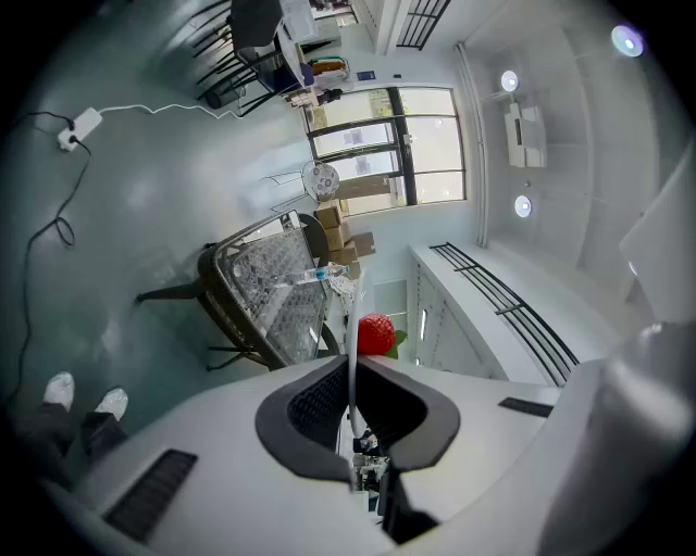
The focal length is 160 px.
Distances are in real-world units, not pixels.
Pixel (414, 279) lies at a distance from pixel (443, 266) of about 179 centimetres.
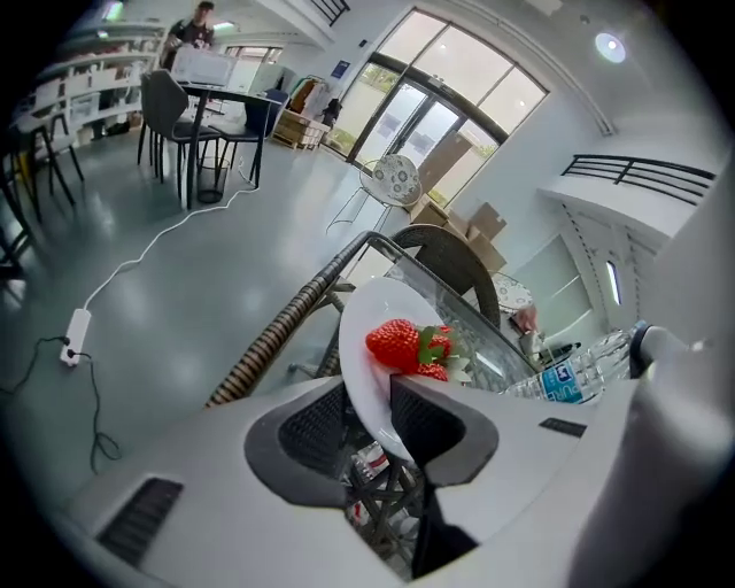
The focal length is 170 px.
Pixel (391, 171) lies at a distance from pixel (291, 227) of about 94 centimetres.
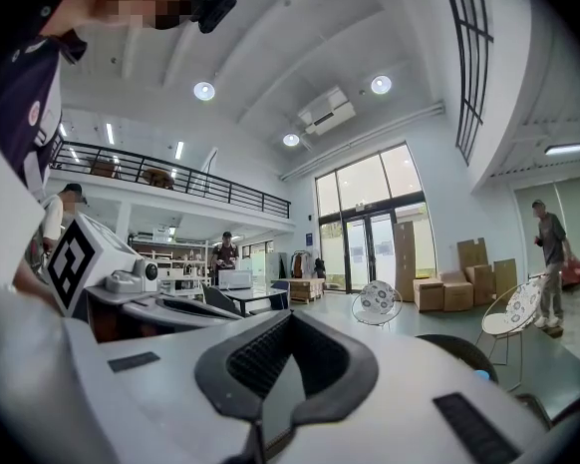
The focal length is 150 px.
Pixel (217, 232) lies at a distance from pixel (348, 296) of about 489 centimetres.
